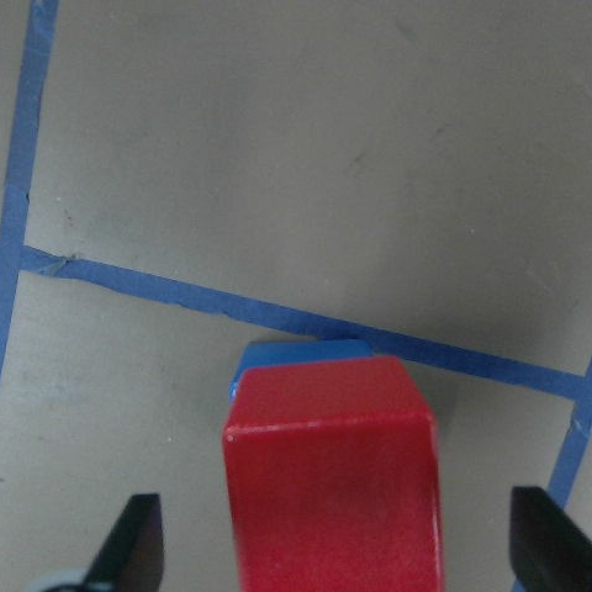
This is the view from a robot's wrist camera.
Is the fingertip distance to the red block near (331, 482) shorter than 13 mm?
no
